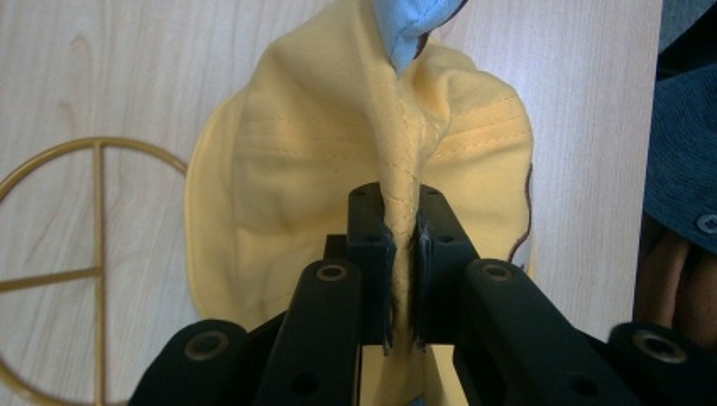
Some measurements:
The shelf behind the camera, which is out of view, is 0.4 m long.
Query: Tell me the distance from the viewpoint to the blue fabric at column 411, row 26.
Result: 86 mm
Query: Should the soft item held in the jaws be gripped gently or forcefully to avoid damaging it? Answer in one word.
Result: Gently
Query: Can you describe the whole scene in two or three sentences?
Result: A black two-jawed gripper holds a fold of yellow stitched fabric that has a light blue part at the top. A gold-coloured ring with crossing bars lies on the left of a pale wood-grain table. At the right edge, beyond the table, part of a person in dark blue clothing can be seen.
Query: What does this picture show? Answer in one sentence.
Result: A black gripper is pinching a soft yellow fabric item, which looks like a hat, above a light wood-grain table.
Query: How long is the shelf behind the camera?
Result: The shelf is 0.4 m long.
